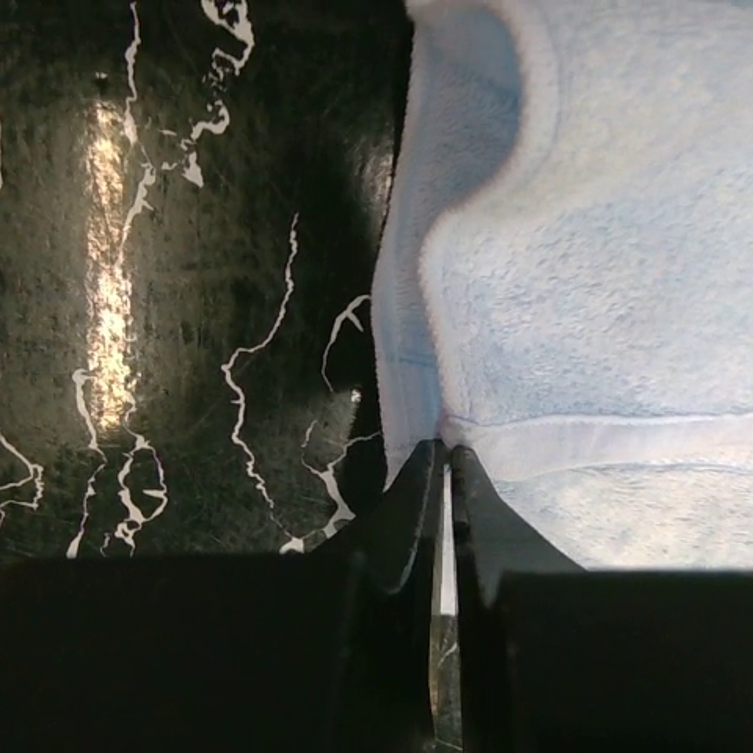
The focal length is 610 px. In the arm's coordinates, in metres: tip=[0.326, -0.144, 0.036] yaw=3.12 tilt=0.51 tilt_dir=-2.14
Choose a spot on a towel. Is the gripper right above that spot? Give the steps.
Towel: pixel (665, 289)
Going straight down, the gripper lands at: (427, 417)
Gap right in the image ≈ 0.067 m
Gap up in the image ≈ 0.032 m
Image right, in the arm's axes = (cos(yaw), sin(yaw)) = (cos(3.12), sin(3.12)) = (-1.000, 0.022)
Image up, in the arm's axes = (-sin(yaw), cos(yaw)) = (-0.022, -1.000)
Move = gap right · image right + gap up · image up = 0.067 · (-1.000, 0.022) + 0.032 · (-0.022, -1.000) = (-0.068, -0.031) m
Target = tip + move = (0.326, -0.144) + (-0.068, -0.031) = (0.258, -0.175) m
Distance to move = √((-0.068)² + (-0.031)²) = 0.075 m
Lined up (within 0.02 m)? 0.075 ≥ 0.02, so no
